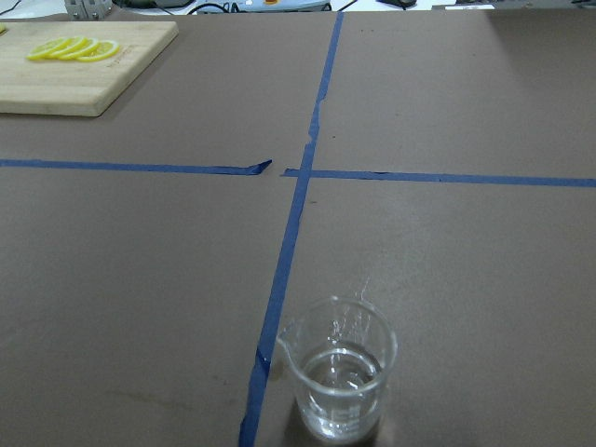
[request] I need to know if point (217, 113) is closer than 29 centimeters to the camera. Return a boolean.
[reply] false
